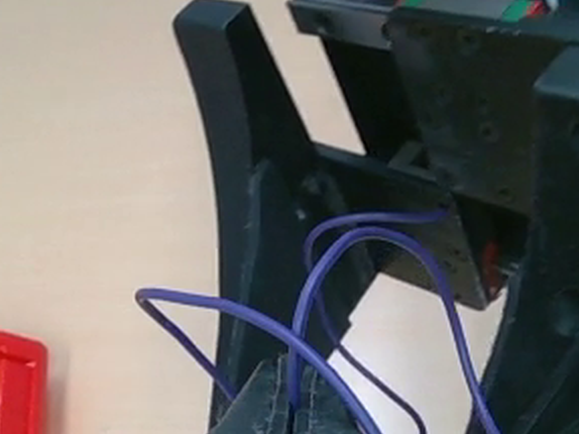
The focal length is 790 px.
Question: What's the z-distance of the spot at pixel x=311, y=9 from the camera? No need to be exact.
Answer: Roughly 7 in

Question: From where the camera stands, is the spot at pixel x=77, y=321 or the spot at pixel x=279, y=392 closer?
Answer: The spot at pixel x=279, y=392

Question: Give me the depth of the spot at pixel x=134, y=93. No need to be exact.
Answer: Roughly 25 in

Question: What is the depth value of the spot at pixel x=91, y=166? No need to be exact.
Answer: Roughly 23 in

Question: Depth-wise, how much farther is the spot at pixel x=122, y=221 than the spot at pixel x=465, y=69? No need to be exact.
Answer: Roughly 15 in

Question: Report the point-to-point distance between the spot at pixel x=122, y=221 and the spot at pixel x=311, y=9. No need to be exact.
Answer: Roughly 15 in

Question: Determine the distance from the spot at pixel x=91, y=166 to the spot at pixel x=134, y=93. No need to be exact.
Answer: Roughly 3 in

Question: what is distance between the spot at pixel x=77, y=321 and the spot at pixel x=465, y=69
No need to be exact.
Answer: Roughly 16 in

